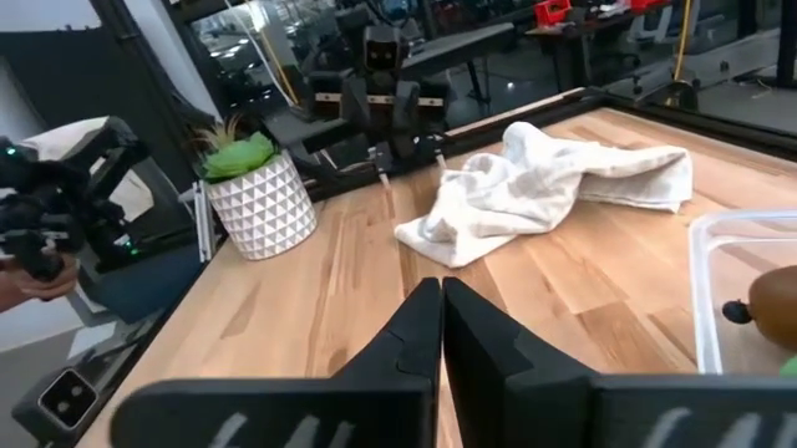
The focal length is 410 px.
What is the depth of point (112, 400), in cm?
40.5
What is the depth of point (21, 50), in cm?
250.0
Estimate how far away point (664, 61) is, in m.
3.509
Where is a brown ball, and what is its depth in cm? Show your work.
Location: (777, 301)
Opposite edges: (772, 270), (772, 341)
Span in the image = 341 - 270 = 71 px
Actual span ≈ 4.0 cm
Depth = focal length · actual span / span in the image = 410 · 4.0 / 71 = 23.1 cm
